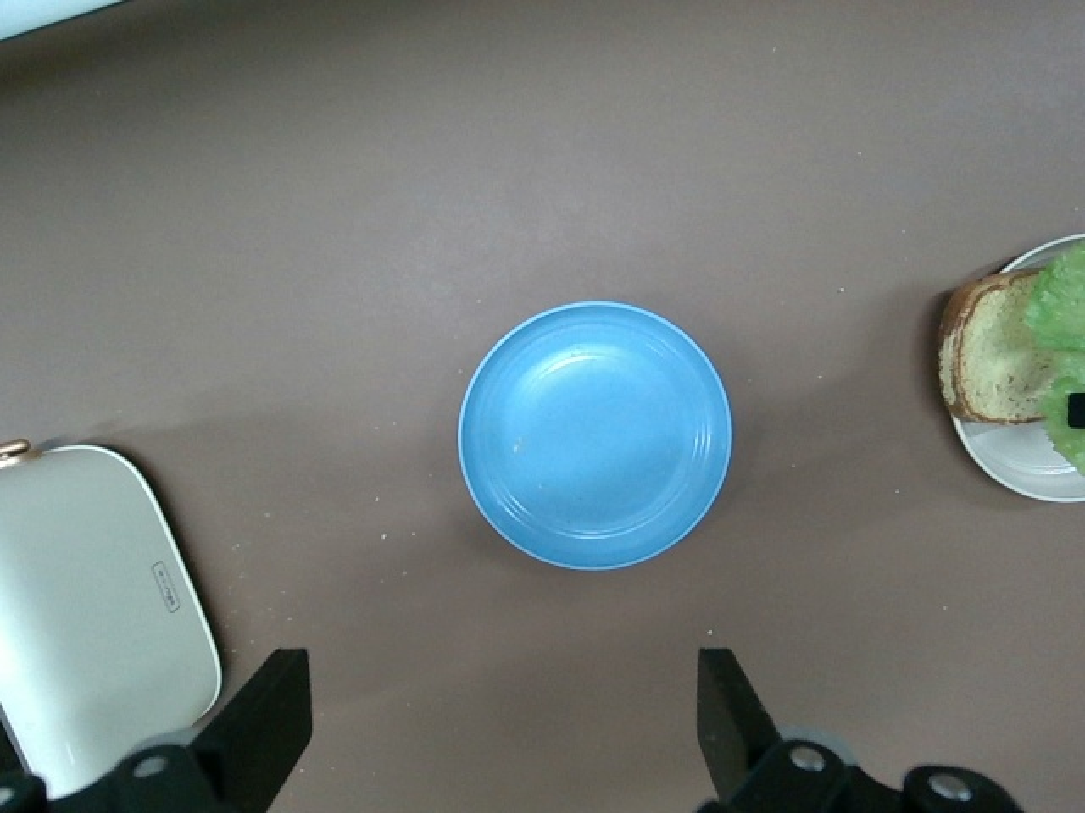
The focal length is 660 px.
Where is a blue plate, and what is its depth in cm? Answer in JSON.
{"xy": [597, 414], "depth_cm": 48.9}
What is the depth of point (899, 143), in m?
0.473
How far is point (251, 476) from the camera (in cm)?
50.0
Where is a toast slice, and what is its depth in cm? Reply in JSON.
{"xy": [995, 373], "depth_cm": 45.4}
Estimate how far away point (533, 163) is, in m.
0.471
